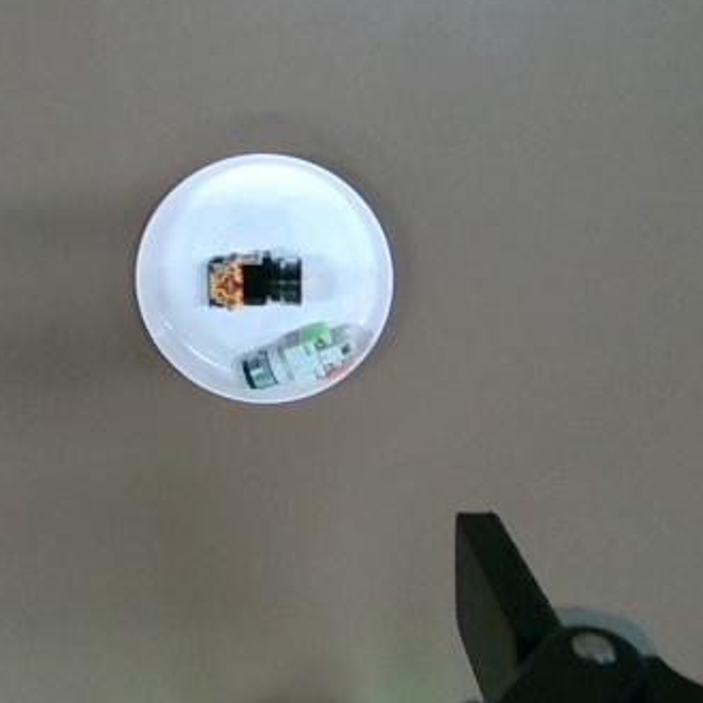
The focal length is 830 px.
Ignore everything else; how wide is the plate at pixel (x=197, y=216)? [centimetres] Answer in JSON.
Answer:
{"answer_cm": 18.3}
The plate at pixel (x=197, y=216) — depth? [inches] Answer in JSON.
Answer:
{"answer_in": 23.5}
